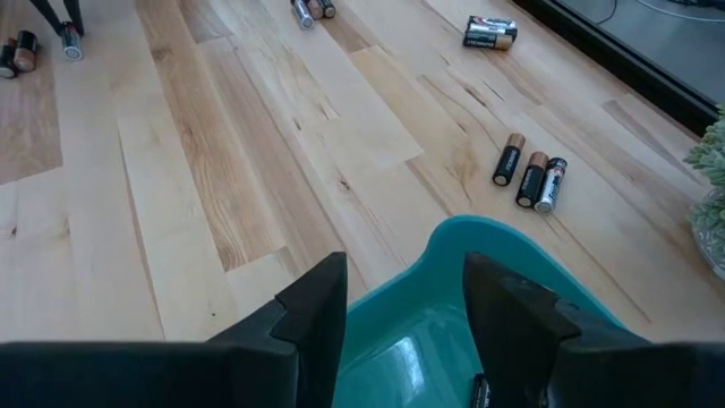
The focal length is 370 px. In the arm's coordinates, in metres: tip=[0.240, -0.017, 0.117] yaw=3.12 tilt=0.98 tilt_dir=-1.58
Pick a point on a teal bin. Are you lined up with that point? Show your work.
Teal bin: pixel (409, 363)
Going straight down, the gripper lands at: (390, 363)
Gap right in the picture ~ 0.011 m
Gap up in the picture ~ 0.000 m
Picture right, in the arm's axes = (cos(yaw), sin(yaw)) = (cos(3.12), sin(3.12)) = (-1.000, 0.022)
Picture up, in the arm's axes = (-sin(yaw), cos(yaw)) = (-0.022, -1.000)
Move = gap right * picture right + gap up * picture up = 0.011 * (-1.000, 0.022) + 0.000 * (-0.022, -1.000) = (-0.011, 0.000) m
Goal = tip + move = (0.240, -0.017) + (-0.011, 0.000) = (0.229, -0.017) m
Length of the move = sqrt((-0.011)**2 + 0.000**2) = 0.011 m
Lined up (within 0.02 m)? 0.011 < 0.02, so yes
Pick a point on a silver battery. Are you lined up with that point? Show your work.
Silver battery: pixel (303, 18)
Going straight down, the gripper lands at: (390, 363)
Gap right in the picture ~ -0.084 m
Gap up in the picture ~ 0.340 m
Picture right, in the arm's axes = (cos(yaw), sin(yaw)) = (cos(3.12), sin(3.12)) = (-1.000, 0.022)
Picture up, in the arm's axes = (-sin(yaw), cos(yaw)) = (-0.022, -1.000)
Move = gap right * picture right + gap up * picture up = -0.084 * (-1.000, 0.022) + 0.340 * (-0.022, -1.000) = (0.077, -0.342) m
Goal = tip + move = (0.240, -0.017) + (0.077, -0.342) = (0.317, -0.359) m
Length of the move = sqrt(0.077**2 + (-0.342)**2) = 0.351 m
Lined up (within 0.02 m)? 0.351 >= 0.02, so no
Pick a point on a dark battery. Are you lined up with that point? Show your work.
Dark battery: pixel (527, 196)
Going straight down, the gripper lands at: (390, 363)
Gap right in the picture ~ 0.102 m
Gap up in the picture ~ 0.112 m
Picture right, in the arm's axes = (cos(yaw), sin(yaw)) = (cos(3.12), sin(3.12)) = (-1.000, 0.022)
Picture up, in the arm's axes = (-sin(yaw), cos(yaw)) = (-0.022, -1.000)
Move = gap right * picture right + gap up * picture up = 0.102 * (-1.000, 0.022) + 0.112 * (-0.022, -1.000) = (-0.104, -0.110) m
Goal = tip + move = (0.240, -0.017) + (-0.104, -0.110) = (0.136, -0.127) m
Length of the move = sqrt((-0.104)**2 + (-0.110)**2) = 0.151 m
Lined up (within 0.02 m)? 0.151 >= 0.02, so no
